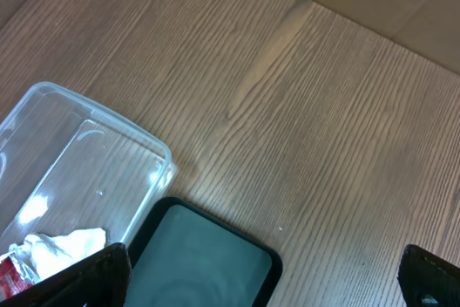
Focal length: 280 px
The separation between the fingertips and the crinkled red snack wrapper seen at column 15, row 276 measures 0.43m.
